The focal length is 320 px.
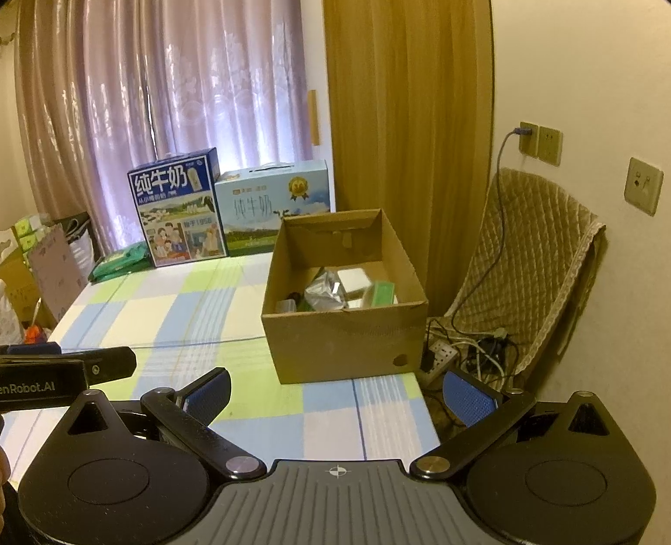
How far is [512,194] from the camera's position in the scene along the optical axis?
0.749 meters

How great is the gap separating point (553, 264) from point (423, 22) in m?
0.706

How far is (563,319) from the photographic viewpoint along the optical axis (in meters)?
0.637

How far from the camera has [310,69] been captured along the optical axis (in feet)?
3.789

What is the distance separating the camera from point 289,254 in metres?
0.681

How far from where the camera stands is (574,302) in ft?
1.954

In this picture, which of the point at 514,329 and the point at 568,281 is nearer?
the point at 568,281

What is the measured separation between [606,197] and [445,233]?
568 mm

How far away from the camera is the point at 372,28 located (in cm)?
66.9

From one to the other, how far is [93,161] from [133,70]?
541 millimetres

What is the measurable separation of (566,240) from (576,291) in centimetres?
12.6

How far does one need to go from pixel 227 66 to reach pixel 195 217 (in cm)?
107.0

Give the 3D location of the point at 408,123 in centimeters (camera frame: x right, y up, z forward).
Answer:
(20.0, 41.3, 81.8)

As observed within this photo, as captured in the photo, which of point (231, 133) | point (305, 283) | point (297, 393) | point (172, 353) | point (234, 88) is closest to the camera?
point (297, 393)

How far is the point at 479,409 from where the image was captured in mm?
92

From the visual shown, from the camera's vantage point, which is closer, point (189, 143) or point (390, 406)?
point (390, 406)

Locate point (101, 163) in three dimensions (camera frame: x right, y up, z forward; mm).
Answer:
(-1284, 625, 1381)

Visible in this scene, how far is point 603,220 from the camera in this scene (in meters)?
0.498

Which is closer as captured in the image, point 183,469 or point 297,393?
point 183,469

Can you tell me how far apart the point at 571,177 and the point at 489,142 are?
13.77 inches

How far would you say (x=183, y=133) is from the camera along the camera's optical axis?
1.436 metres

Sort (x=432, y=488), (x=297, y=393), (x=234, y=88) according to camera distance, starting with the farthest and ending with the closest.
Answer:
(x=234, y=88), (x=297, y=393), (x=432, y=488)

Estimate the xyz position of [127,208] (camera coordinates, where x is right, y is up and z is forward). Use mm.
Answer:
(-1169, 377, 1552)
